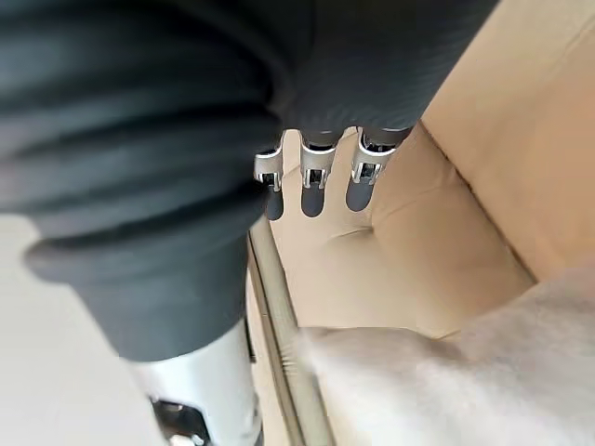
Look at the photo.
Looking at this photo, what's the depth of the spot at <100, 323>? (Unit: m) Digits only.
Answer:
0.061
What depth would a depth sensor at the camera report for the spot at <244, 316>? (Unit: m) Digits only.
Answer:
0.073
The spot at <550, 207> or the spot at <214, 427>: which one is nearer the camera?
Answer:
spot at <214, 427>
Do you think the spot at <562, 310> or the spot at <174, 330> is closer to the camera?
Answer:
spot at <174, 330>
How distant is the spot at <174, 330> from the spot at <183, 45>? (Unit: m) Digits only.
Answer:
0.052
